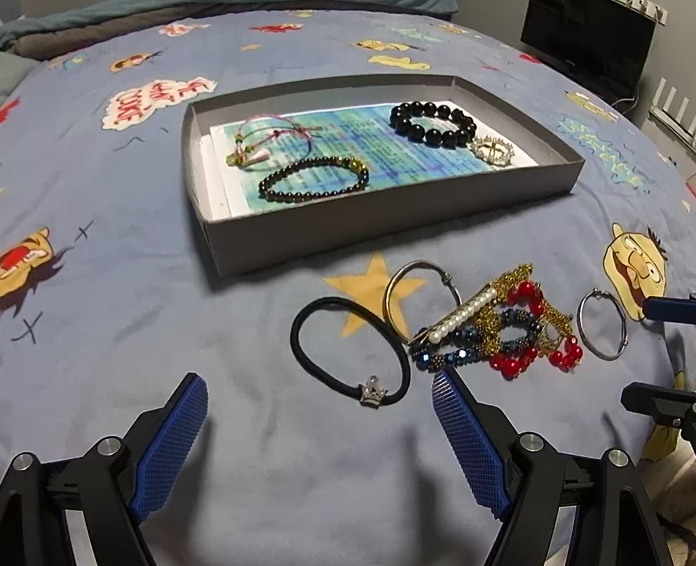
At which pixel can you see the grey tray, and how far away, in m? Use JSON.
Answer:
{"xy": [377, 223], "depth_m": 0.179}

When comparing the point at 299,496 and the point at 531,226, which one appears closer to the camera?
the point at 299,496

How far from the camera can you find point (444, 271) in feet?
0.608

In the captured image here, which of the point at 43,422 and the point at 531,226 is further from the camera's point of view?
the point at 531,226

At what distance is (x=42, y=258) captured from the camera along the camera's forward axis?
162mm

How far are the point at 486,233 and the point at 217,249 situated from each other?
160 millimetres

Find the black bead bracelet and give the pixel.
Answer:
[433, 124]

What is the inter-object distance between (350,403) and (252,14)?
1.127 metres

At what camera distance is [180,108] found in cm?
30.2

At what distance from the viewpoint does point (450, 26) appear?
88.3 cm

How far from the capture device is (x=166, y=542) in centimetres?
9.1

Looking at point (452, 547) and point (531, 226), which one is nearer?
point (452, 547)

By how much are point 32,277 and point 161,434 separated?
0.175 m

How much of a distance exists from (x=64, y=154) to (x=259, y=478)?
1.178 feet

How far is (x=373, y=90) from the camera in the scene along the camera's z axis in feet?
1.010

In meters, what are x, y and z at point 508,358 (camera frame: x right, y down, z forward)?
(0.087, 0.040, 0.164)

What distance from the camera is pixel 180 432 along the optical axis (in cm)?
8.4

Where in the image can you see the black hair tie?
[351, 350]

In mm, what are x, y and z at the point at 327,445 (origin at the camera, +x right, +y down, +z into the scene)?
(-8, 68, 130)

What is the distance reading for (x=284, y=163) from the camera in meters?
0.234
